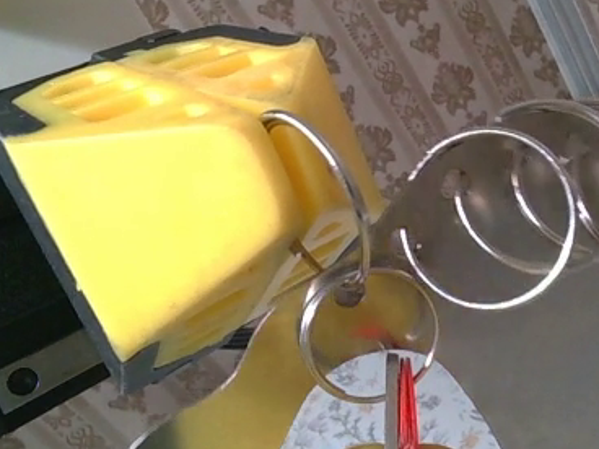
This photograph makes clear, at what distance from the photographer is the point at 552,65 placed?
86.5 cm

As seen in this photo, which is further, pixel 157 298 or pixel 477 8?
pixel 477 8

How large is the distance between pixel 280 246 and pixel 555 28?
879 millimetres

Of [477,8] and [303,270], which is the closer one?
[303,270]

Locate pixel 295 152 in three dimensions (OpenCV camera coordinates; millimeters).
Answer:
(0, -9, 79)

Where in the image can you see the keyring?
(437, 189)

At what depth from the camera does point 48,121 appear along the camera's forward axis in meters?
0.096

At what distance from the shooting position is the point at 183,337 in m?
0.095

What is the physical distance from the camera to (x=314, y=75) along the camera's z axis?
0.321ft

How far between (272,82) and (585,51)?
882 mm

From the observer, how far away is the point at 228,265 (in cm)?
8.1

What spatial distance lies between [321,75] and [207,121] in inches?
1.09

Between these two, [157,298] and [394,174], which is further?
[394,174]

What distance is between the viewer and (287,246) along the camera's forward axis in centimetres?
8.2

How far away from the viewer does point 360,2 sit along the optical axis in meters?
0.778

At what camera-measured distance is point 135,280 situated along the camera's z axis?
8.6 cm

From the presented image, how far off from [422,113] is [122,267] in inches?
30.70

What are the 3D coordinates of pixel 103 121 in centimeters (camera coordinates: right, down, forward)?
(-2.7, -1.4, 9.2)
